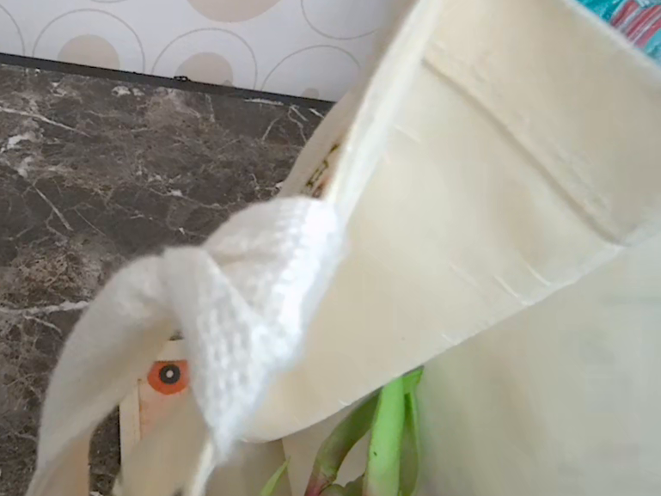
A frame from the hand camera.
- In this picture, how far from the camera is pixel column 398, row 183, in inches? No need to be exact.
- 6 inches
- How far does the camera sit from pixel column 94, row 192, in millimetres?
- 392 millimetres
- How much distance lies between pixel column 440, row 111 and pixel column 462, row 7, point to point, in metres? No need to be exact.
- 0.02 metres
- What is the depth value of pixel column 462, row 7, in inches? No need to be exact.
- 5 inches
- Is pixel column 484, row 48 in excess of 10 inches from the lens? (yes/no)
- no
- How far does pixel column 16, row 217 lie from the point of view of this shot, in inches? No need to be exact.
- 14 inches
